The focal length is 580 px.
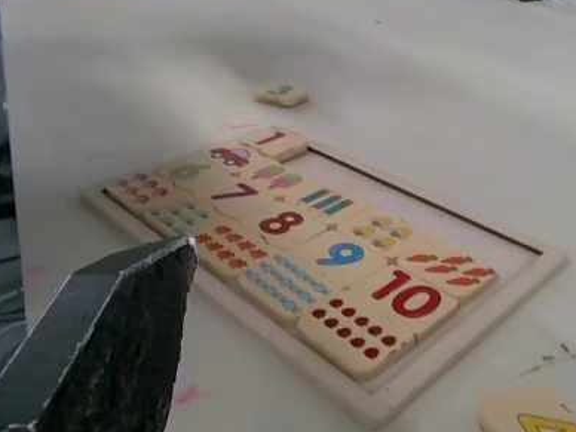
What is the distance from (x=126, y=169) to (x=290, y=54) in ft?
0.806

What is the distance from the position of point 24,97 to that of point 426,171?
29.6 centimetres

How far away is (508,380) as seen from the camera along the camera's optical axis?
18.5 cm

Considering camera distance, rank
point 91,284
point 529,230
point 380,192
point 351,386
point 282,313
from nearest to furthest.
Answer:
point 91,284, point 351,386, point 282,313, point 529,230, point 380,192

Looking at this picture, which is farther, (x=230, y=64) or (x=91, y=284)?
(x=230, y=64)

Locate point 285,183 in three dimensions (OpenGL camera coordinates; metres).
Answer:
(-0.002, 0.017, -0.300)

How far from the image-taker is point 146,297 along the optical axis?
8.2 centimetres

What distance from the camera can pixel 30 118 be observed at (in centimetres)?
39.5

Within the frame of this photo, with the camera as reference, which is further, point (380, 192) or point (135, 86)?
point (135, 86)

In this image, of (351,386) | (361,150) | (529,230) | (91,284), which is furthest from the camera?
(361,150)

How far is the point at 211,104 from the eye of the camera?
1.350 ft

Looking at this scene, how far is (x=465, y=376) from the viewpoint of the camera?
0.614 ft

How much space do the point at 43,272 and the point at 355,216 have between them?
0.448 feet

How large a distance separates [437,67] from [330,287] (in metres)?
0.321

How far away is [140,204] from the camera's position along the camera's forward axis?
28.4 centimetres

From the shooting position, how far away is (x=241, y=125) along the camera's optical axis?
1.246 feet

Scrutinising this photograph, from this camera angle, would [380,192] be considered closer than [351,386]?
No

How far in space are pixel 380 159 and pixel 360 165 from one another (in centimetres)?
1.9

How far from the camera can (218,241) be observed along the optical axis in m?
0.255

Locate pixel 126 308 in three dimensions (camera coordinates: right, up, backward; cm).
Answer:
(-2.1, -1.2, -7.6)

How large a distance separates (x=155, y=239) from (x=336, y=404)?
0.120 metres

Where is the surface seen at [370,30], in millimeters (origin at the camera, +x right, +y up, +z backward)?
(86, 197, -600)

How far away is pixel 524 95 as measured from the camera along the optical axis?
42.3cm
